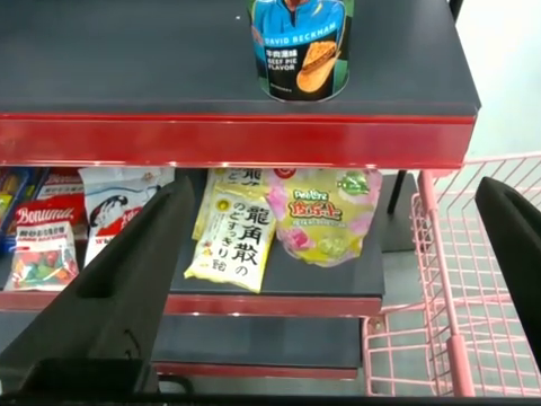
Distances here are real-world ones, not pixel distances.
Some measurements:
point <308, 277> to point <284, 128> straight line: 16 inches
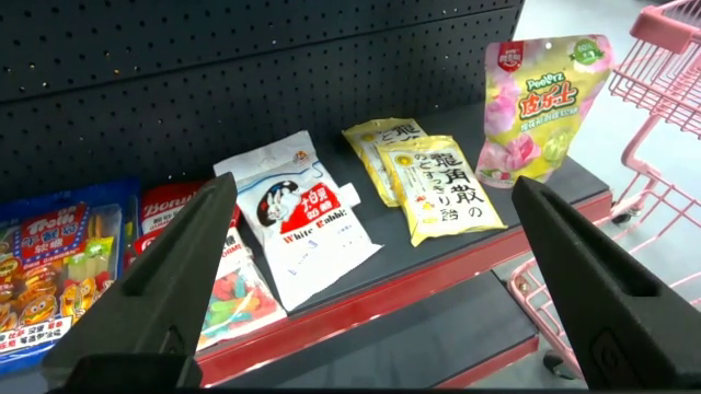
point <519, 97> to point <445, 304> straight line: 21 inches
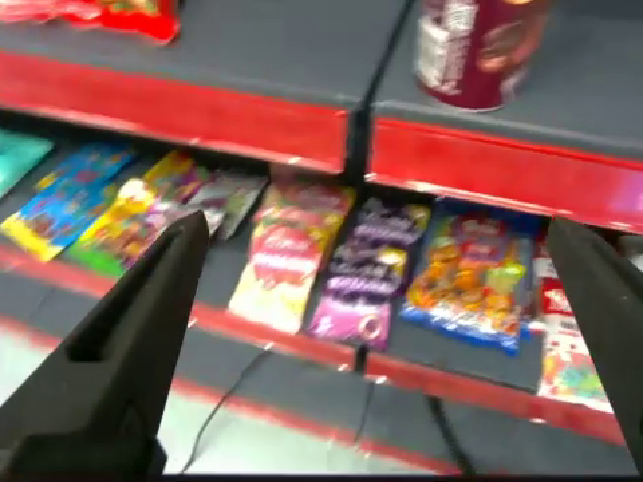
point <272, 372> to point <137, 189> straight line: 20 inches
